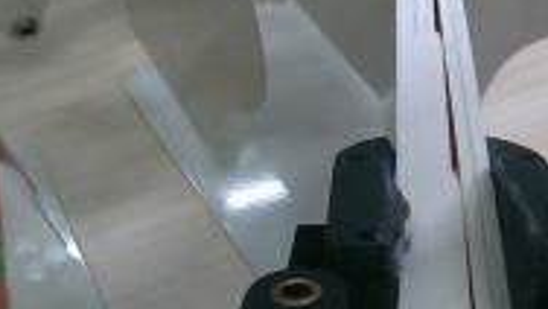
Operator: Say how far point (103,255) is from point (488,30). Measure in inches. Round it.
Robot: 6 inches.
Operator: Say how far point (508,211) is from point (94,223). Measure in inches. Round it.
Robot: 7 inches.
Operator: Say how far point (234,179) is from point (496,234). Measure in inches. Round it.
Robot: 7 inches.
Operator: Which one is more in the foreground, point (488,30) or point (496,234)?
Robot: Point (496,234).
Operator: Estimate the depth separation of point (103,255) relative to point (508,211). Measure in inches. Round it.
Robot: 6 inches.
Operator: what depth is point (18,83) at
Measure in inches. Round it.
Robot: 11 inches.
Operator: From this vantage point, how far off is point (234,179), in inches? Round it.
Robot: 10 inches.
Operator: distance camera point (94,223)
Measure in inches. Round it.
Robot: 9 inches.
